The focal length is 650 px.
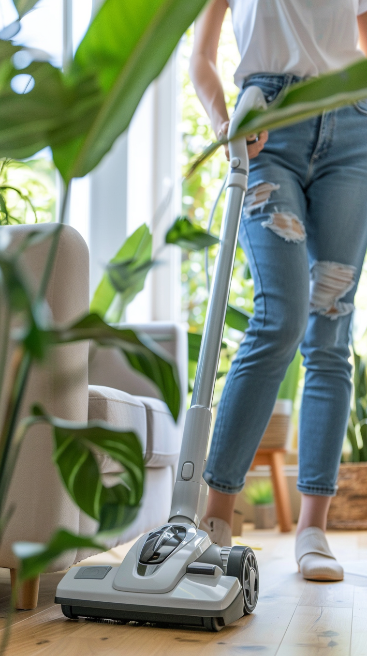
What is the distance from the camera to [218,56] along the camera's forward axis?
3281mm

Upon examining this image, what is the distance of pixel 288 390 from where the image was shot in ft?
8.60

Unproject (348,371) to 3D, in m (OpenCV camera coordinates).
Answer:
(0.36, 0.09, 1.43)

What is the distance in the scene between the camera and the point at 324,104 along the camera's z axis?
15.8 inches

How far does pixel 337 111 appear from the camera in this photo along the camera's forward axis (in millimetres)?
1404

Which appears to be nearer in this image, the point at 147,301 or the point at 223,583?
the point at 223,583

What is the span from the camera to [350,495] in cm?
239

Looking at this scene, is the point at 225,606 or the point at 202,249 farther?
the point at 225,606

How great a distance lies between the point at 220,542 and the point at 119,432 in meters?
0.88

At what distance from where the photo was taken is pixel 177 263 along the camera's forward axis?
3.38 metres

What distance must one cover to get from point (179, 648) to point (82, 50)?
0.74 m

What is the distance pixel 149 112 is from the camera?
11.0 feet

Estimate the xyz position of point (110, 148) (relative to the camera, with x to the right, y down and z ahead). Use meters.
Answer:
(-0.05, -0.12, 0.44)

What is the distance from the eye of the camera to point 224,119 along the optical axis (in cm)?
139

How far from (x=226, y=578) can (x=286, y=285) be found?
598mm

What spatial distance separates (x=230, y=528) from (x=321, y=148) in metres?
0.81

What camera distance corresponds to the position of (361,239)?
4.72 ft

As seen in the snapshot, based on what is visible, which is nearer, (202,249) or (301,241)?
(202,249)

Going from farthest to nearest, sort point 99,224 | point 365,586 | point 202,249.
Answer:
1. point 99,224
2. point 365,586
3. point 202,249

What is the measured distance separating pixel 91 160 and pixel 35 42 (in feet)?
6.28

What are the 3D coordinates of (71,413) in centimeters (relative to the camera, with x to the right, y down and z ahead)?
(-18, 14, 106)

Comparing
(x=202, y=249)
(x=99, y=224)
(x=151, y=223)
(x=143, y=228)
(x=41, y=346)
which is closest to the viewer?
(x=41, y=346)

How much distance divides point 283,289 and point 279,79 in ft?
1.50
